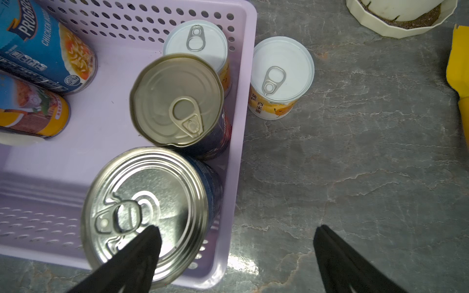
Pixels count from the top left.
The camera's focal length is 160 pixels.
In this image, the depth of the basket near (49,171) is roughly 8.9 inches.
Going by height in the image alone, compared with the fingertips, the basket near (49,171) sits higher.
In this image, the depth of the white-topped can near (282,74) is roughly 7.3 inches.
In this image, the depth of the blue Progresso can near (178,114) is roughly 5.1 inches.
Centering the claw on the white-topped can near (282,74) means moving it 2.0 inches right and 2.7 inches up.
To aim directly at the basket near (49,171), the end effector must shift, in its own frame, down.
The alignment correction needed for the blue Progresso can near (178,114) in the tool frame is 1.8 inches left and 1.9 inches up.
